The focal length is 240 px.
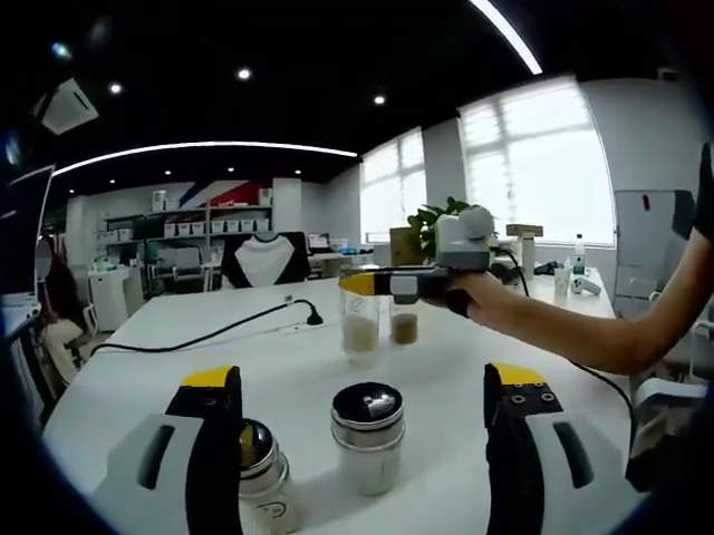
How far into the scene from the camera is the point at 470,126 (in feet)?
7.573

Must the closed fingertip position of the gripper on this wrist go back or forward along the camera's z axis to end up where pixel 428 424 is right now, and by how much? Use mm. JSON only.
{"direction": "forward", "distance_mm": 67}

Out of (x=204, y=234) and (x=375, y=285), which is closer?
(x=375, y=285)

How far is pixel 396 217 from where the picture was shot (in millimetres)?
3651

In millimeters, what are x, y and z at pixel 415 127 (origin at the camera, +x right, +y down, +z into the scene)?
(763, -2058, 3015)

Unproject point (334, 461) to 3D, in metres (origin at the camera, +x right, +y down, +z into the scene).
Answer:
(-0.026, 0.167, 0.146)

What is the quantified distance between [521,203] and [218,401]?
2.629m

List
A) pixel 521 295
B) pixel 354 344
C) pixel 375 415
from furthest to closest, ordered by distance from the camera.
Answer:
1. pixel 354 344
2. pixel 521 295
3. pixel 375 415

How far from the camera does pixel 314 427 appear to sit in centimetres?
19.1

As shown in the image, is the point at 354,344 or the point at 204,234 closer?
the point at 354,344

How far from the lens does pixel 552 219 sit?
169.4cm

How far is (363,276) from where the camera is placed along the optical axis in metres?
0.272

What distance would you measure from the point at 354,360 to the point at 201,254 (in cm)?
481.3

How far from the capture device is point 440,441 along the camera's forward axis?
0.534 feet

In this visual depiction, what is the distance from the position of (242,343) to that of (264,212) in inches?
194.09

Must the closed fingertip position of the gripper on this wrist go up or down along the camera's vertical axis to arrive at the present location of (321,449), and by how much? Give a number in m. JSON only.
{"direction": "down", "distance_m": 0.116}

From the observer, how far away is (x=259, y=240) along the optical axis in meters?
1.144

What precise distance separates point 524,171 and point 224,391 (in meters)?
2.689

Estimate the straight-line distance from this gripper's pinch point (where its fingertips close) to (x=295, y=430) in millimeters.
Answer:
144

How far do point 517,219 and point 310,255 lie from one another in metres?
2.662

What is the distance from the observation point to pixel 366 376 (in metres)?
0.296

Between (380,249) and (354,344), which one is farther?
(380,249)

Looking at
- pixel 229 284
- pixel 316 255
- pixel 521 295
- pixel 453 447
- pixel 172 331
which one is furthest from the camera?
pixel 316 255

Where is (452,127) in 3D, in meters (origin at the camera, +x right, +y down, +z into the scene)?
(1.129, -1.770, 2.486)

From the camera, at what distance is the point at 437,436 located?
171mm

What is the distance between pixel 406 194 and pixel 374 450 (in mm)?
3564

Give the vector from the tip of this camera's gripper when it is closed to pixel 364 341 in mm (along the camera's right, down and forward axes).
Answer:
(2, 51, 176)
